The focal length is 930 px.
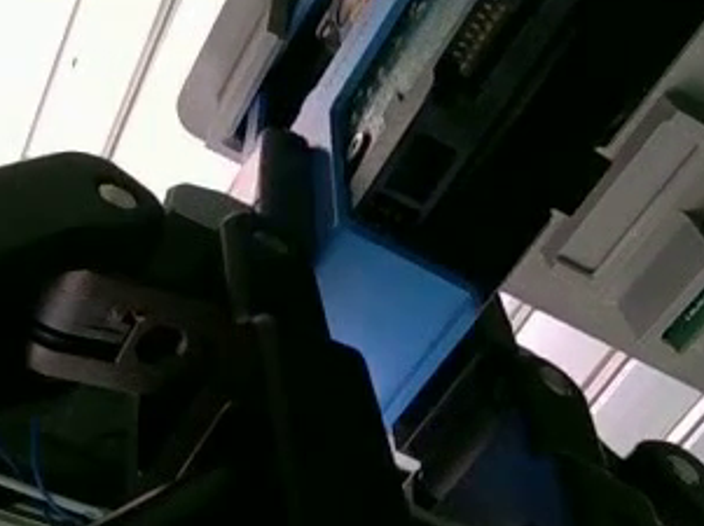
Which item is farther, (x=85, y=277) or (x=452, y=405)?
(x=452, y=405)

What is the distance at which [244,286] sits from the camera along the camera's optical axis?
0.339 feet

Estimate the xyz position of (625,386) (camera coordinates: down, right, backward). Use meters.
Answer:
(0.043, 0.093, -0.322)

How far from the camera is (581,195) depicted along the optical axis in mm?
111

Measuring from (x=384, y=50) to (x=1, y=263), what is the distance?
70mm

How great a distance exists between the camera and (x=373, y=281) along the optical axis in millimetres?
117

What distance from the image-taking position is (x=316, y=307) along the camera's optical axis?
0.104 metres

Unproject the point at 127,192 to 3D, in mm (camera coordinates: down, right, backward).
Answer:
(-8, -27, -109)

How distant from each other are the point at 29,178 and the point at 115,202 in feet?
0.033

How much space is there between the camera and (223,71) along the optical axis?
10.04 inches

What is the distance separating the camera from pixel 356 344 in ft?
0.398

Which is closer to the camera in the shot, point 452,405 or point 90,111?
point 452,405

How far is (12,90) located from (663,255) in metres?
0.196

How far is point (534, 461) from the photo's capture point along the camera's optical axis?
107mm

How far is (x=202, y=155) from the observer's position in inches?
10.81

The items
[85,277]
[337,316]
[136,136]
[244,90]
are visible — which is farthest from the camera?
[136,136]

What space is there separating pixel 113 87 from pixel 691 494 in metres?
0.201

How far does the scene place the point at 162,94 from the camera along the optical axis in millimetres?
266

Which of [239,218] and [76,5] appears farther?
[76,5]

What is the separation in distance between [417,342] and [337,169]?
2.7 centimetres

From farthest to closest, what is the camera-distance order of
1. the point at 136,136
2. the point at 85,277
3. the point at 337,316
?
the point at 136,136, the point at 337,316, the point at 85,277

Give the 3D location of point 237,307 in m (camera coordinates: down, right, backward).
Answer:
(0.005, -0.013, -0.101)
